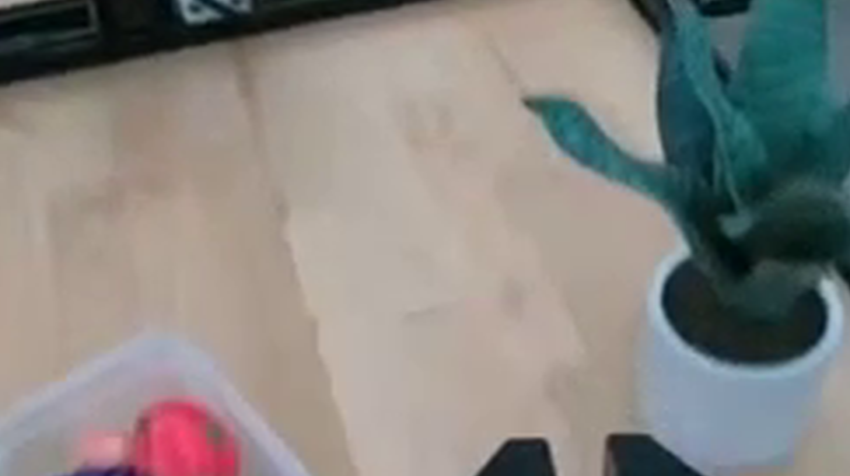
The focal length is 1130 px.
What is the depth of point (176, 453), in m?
0.52
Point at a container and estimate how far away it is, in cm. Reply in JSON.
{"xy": [152, 369], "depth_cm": 56.7}
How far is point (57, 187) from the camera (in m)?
0.73
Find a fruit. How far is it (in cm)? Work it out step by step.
Location: (183, 442)
Opposite edges: (134, 463), (239, 463)
Size in pixels = 239 - 134 = 105 px
Physical size ≈ 4.7 cm
Depth = focal length × physical size / size in pixels = 1130 × 4.7 / 105 = 50.6 cm
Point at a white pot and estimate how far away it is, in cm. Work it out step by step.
Location: (725, 407)
Opposite edges: (643, 349), (821, 387)
Size in pixels = √((821 - 643)² + (387 - 349)²) = 182 px
Physical size ≈ 8.6 cm
Depth = focal length × physical size / size in pixels = 1130 × 8.6 / 182 = 53.4 cm
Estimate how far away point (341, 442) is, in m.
0.59
